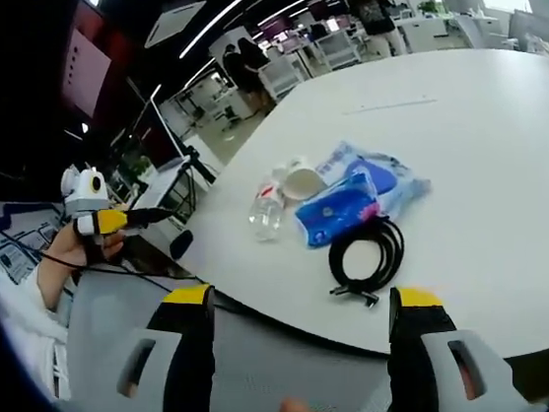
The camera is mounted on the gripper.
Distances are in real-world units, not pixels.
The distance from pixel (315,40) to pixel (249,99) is one thousand eight hundred three millimetres.
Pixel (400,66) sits six hundred eleven millimetres from the camera.
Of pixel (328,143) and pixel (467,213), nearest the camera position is pixel (467,213).
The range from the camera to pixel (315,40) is two thousand two millimetres.
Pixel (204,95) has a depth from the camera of four thousand nine hundred seventy-three millimetres.
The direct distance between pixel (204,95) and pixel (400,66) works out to five thousand six hundred millimetres.
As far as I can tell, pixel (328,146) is four hundred ninety-six millimetres from the camera.
